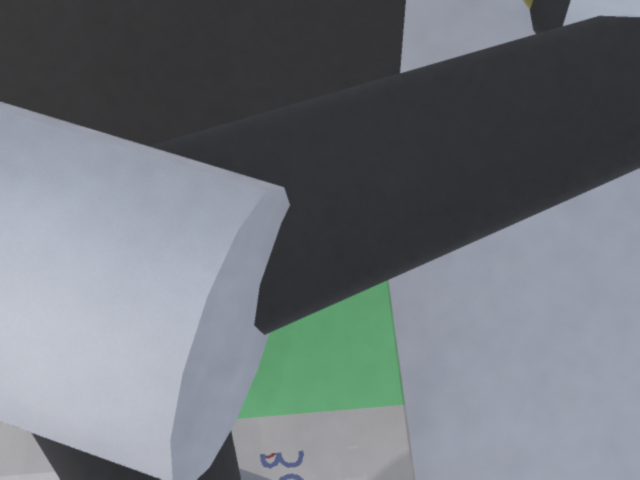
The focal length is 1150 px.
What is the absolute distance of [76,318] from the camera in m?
0.320

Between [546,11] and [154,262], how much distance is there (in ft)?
1.135

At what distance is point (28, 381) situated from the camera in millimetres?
329

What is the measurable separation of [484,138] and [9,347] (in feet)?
0.662

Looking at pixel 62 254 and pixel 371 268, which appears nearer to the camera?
pixel 62 254

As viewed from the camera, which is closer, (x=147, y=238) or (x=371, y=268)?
(x=147, y=238)

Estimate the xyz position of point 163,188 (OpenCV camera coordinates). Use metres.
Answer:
(-0.046, -0.015, 0.337)

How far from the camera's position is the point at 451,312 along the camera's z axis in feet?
5.484

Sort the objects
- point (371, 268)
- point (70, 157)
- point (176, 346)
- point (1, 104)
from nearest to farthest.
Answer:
point (176, 346) → point (70, 157) → point (1, 104) → point (371, 268)

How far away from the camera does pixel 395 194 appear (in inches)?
16.10

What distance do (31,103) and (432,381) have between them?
92.8 centimetres

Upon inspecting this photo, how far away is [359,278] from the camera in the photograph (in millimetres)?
411

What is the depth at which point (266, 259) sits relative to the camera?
371 mm

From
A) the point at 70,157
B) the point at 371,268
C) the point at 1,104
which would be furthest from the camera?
the point at 371,268

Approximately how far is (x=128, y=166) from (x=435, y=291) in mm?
1368

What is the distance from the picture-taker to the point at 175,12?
2.453ft

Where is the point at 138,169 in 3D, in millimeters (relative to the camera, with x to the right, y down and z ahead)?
(-54, -21, 343)

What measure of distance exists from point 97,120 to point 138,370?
1.798 ft

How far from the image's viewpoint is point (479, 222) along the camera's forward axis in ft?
1.477

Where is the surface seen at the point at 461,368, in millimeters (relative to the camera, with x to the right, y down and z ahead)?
(201, 182, 1626)

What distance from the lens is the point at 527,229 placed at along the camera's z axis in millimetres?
1742

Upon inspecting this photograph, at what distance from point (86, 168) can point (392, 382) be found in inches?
22.43

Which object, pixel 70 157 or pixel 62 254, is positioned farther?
pixel 70 157
